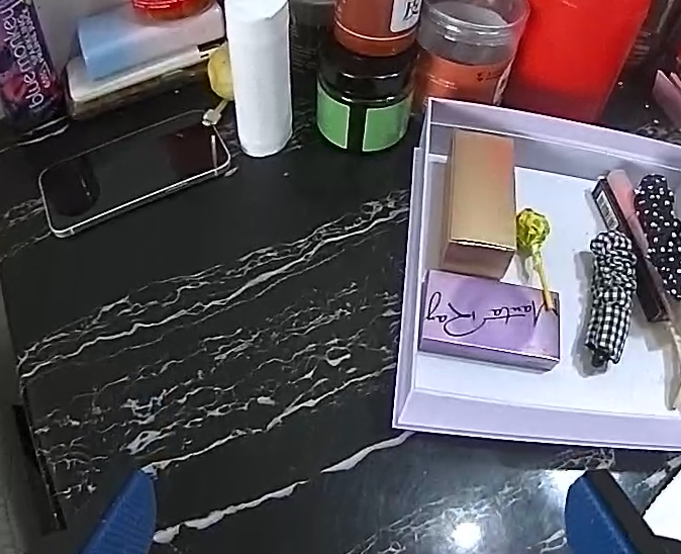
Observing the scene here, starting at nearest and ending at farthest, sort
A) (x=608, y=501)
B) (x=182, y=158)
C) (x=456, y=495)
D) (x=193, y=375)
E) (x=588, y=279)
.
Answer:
(x=608, y=501) → (x=456, y=495) → (x=193, y=375) → (x=588, y=279) → (x=182, y=158)

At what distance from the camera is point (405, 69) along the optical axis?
41.2 cm

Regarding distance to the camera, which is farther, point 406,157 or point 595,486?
point 406,157

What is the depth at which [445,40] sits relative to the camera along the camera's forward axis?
411mm

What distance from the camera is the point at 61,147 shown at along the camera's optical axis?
46.2cm

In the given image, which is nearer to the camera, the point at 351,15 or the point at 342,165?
the point at 351,15

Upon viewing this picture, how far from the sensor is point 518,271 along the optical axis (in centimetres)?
41.1

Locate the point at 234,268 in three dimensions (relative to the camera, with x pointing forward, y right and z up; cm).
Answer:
(40.8, -7.0, 0.6)

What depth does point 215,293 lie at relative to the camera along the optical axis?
0.397 metres

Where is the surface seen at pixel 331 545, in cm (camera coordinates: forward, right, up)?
(31.7, -0.5, -14.6)

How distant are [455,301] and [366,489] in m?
0.126

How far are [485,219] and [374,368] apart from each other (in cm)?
11.7

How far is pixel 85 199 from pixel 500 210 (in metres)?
0.295

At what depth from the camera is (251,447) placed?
0.345 metres

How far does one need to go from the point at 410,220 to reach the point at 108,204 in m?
0.217

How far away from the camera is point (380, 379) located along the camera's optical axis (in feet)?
1.216

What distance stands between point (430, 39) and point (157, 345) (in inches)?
11.02

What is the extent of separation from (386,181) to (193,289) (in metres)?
0.161

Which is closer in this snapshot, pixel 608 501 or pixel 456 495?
pixel 608 501

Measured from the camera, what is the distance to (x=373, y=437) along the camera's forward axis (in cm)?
35.2

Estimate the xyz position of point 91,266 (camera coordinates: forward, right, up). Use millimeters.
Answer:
(405, -172, 8)

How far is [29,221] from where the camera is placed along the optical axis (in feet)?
1.389

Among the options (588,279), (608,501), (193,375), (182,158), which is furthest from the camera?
(182,158)
